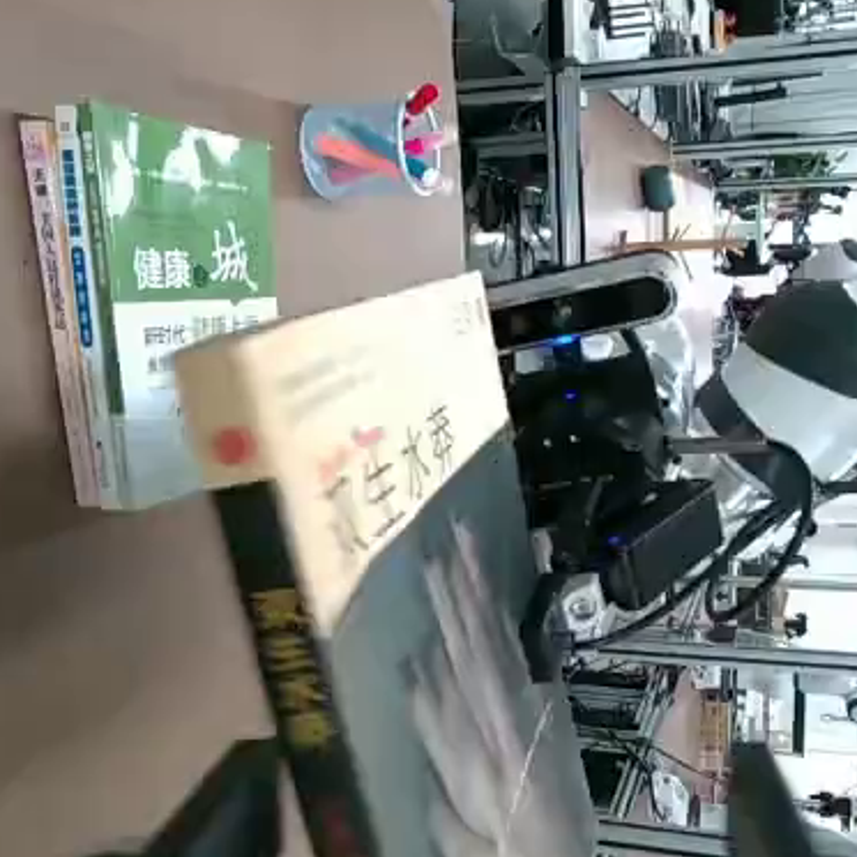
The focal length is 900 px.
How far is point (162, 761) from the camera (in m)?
0.634
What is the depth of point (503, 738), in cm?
25.4
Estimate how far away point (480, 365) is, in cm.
28.2
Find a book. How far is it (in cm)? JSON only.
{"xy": [38, 134], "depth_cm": 50.7}
